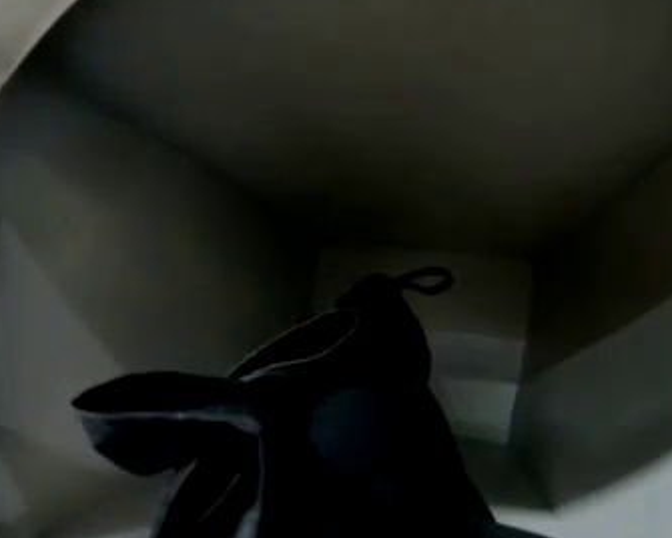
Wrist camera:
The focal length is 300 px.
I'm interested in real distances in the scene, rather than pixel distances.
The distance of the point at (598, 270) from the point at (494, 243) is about 13 cm.
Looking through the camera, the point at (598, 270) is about 18 cm away.
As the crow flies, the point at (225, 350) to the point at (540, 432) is 30 cm.
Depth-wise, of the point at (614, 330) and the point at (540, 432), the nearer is the point at (614, 330).
